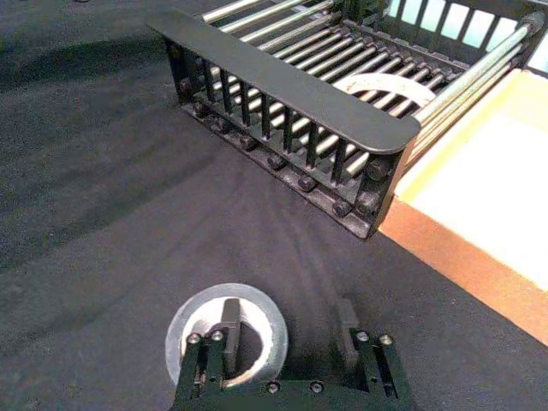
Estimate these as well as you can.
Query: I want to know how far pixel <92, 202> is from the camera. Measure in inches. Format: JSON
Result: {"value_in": 9.8}
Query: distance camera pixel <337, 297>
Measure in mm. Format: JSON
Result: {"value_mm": 201}
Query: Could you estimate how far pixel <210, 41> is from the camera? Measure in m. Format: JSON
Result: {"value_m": 0.223}
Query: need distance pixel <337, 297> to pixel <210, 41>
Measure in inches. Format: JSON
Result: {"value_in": 7.3}
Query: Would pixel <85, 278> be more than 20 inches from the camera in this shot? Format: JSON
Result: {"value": false}
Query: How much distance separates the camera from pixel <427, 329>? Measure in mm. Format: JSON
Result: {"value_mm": 188}
